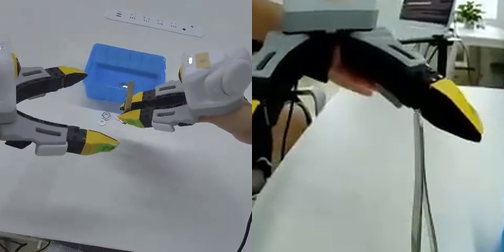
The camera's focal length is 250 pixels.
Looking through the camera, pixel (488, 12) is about 3.630 metres away.
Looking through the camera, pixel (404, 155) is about 0.340 metres away.
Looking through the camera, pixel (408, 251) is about 0.201 metres away.
